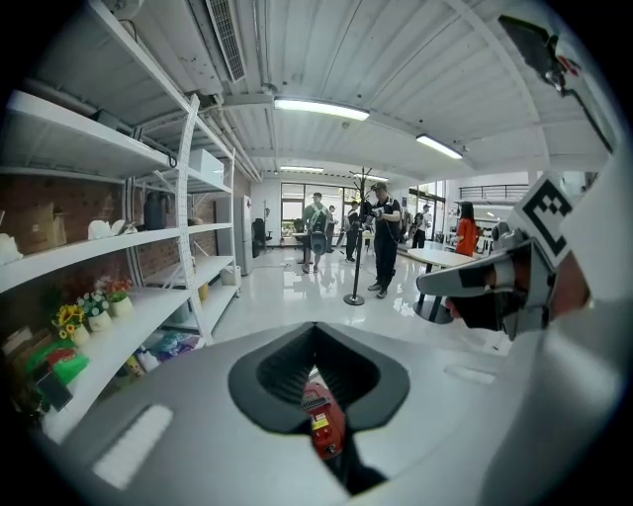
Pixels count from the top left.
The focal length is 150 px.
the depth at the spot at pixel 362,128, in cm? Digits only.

223.2

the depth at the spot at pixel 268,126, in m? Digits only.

2.218

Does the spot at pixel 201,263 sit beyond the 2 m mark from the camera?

no

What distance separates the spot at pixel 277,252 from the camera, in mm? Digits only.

4785

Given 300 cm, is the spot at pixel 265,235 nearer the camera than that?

no

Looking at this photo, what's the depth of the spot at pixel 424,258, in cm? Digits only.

133.1

